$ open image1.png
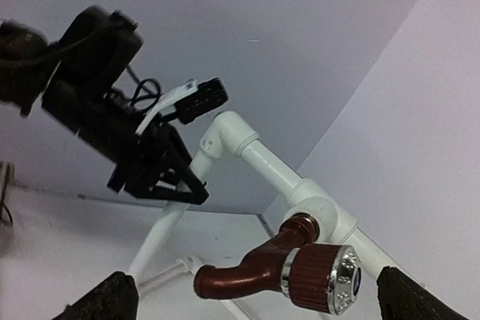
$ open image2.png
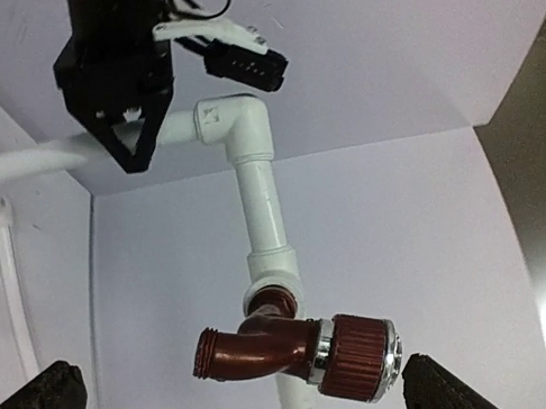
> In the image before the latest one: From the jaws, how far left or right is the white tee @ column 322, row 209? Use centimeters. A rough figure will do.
right by 5
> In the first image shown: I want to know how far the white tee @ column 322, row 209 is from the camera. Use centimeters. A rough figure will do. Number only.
24
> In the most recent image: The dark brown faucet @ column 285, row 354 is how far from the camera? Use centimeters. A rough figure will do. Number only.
15
